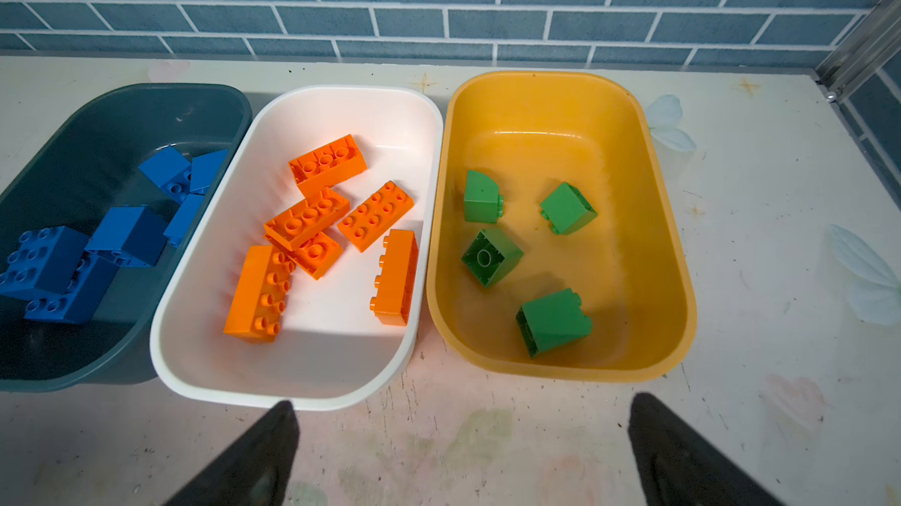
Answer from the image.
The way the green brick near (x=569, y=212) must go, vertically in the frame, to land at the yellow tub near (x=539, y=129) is up.
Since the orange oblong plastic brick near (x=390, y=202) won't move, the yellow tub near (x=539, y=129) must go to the left in the image to meet it.
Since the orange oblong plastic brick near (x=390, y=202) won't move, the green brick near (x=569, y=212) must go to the left in the image to meet it.
